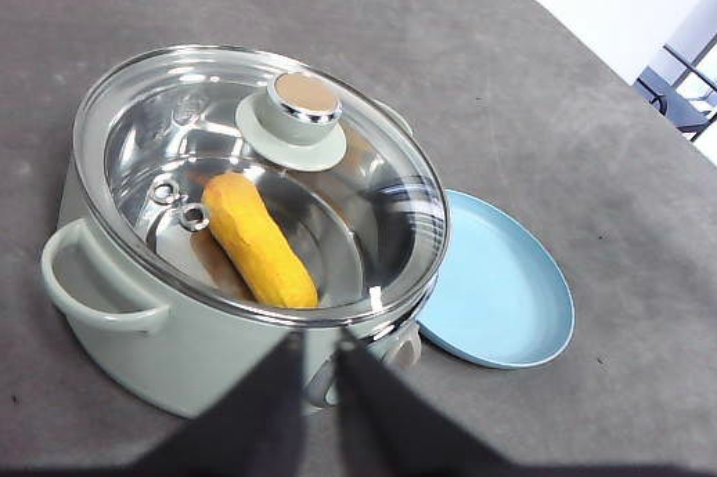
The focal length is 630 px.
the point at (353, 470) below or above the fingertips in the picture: below
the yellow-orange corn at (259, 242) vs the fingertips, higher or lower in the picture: higher
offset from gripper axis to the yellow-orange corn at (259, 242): 0.043m to the left and 0.094m down
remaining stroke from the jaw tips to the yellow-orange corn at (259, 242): 0.291m
